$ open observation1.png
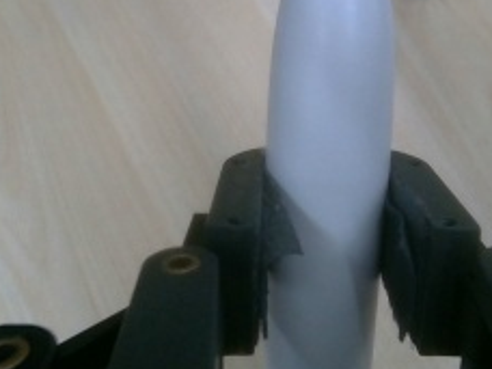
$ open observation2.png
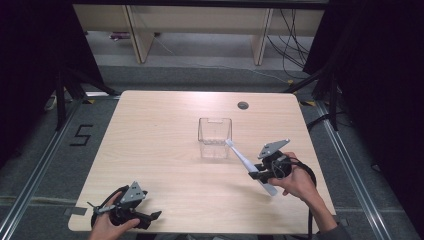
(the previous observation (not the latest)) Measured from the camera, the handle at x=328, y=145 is 3 inches away.
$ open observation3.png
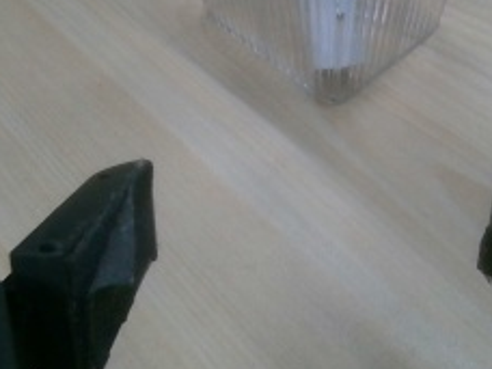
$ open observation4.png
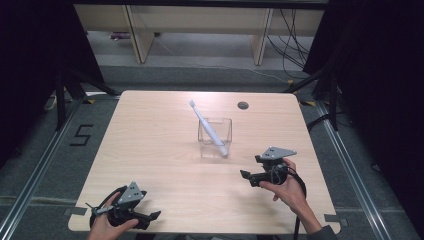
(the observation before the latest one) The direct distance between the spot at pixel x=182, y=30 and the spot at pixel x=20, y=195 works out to 4 inches.
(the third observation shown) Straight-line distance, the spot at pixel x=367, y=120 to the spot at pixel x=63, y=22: 7 inches.
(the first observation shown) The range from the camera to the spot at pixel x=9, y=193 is 8 inches.
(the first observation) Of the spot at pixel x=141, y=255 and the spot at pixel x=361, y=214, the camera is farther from the spot at pixel x=141, y=255.
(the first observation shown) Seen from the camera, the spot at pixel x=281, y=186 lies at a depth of 4 inches.
